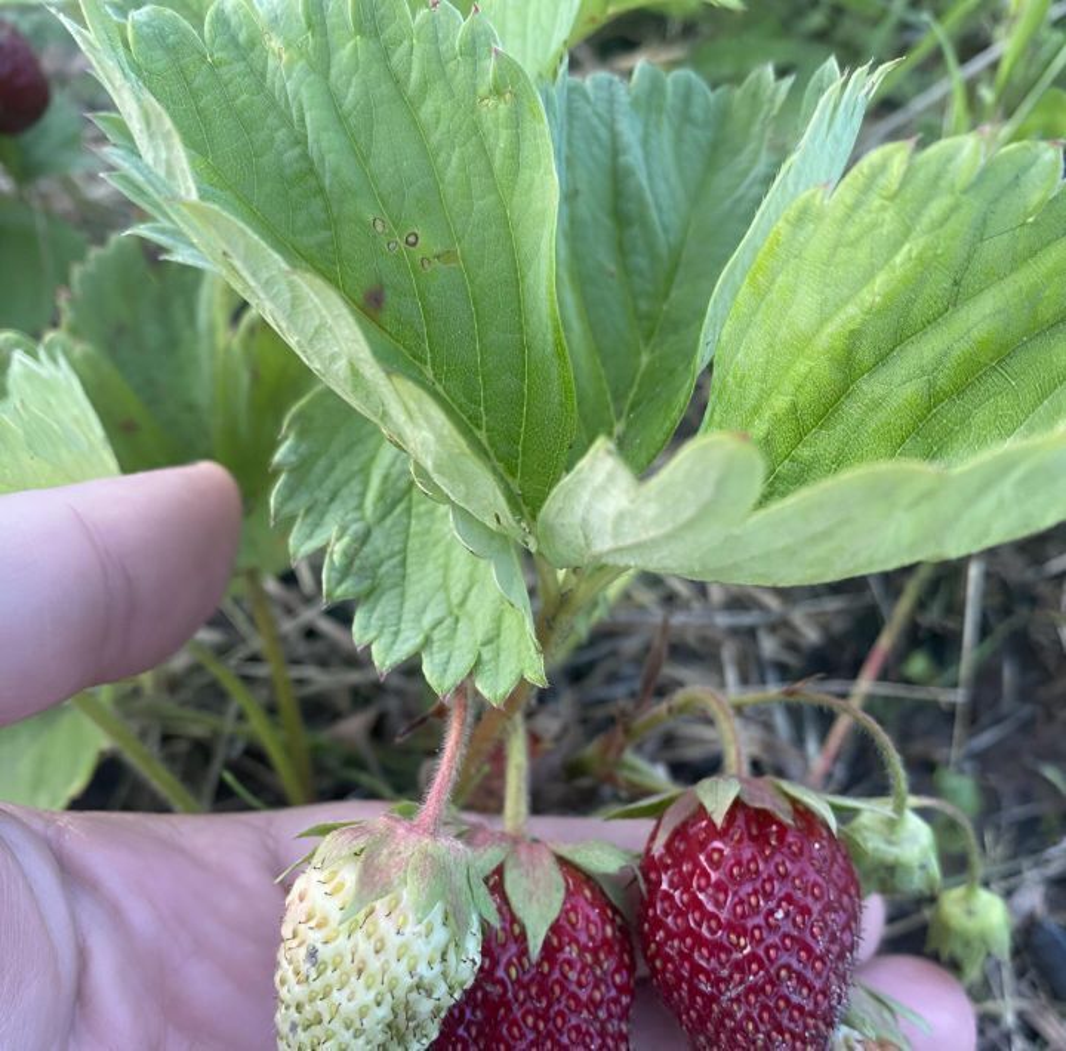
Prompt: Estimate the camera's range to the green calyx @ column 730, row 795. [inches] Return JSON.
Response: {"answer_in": 6.7}

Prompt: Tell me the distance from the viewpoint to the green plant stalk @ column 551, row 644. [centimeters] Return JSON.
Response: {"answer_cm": 17.6}

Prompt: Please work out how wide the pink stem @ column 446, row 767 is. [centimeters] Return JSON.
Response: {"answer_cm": 0.2}

